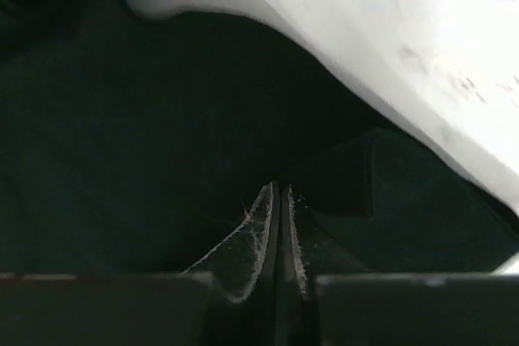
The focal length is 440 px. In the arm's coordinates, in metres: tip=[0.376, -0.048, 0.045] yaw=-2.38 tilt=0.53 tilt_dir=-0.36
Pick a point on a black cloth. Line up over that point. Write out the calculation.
Black cloth: at (105, 141)
Spot straight below the gripper: (302, 157)
Offset right in the picture ≈ -0.091 m
Offset up in the picture ≈ -0.001 m
Picture right, in the arm's axes = (cos(yaw), sin(yaw)) = (cos(-2.38), sin(-2.38)) = (-0.724, -0.690)
Picture up, in the arm's axes = (-sin(yaw), cos(yaw)) = (0.690, -0.724)
Move = offset right * picture right + offset up * picture up = -0.091 * (-0.724, -0.690) + (-0.001) * (0.690, -0.724) = (0.065, 0.064) m
Goal = tip + move = (0.376, -0.048) + (0.065, 0.064) = (0.441, 0.016) m
Length of the move = sqrt(0.065^2 + 0.064^2) = 0.091 m
Lined up before the move (within 0.02 m)? 0.091 >= 0.02, so no
